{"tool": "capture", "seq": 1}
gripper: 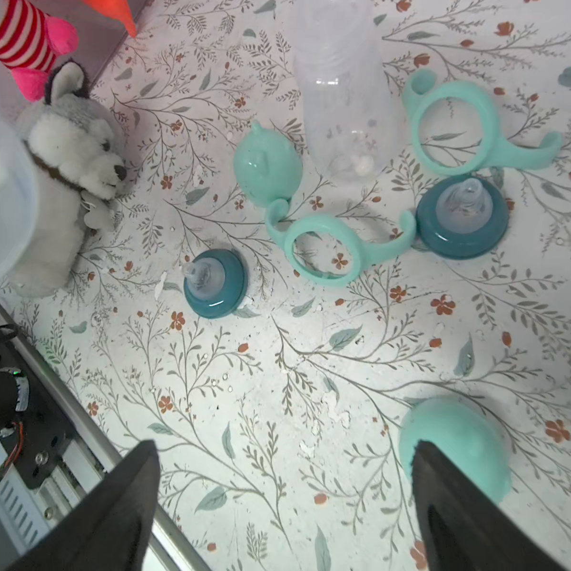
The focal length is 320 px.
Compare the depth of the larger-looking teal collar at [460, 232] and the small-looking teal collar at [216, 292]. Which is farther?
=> the small-looking teal collar
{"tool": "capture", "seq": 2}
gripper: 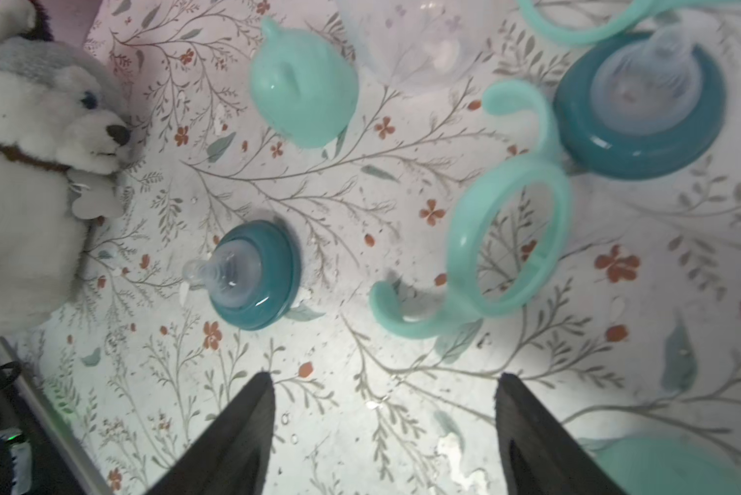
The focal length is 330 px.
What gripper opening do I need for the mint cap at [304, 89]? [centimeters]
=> approximately 6.9 cm
